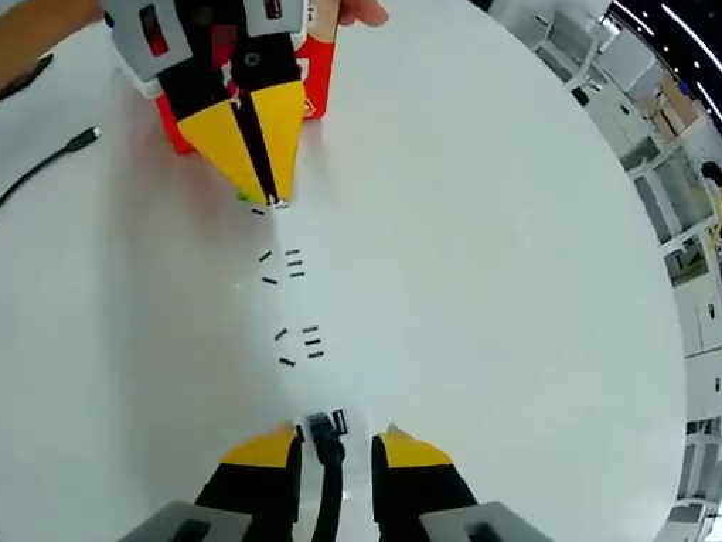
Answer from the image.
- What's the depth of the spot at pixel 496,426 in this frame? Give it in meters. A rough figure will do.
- Roughly 0.15 m.
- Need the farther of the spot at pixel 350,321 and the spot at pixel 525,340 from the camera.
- The spot at pixel 525,340.
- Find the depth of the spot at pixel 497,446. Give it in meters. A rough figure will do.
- Roughly 0.15 m.
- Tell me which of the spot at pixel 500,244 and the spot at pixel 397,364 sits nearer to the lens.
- The spot at pixel 397,364.
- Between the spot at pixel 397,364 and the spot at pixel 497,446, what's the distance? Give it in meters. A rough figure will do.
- Roughly 0.09 m.
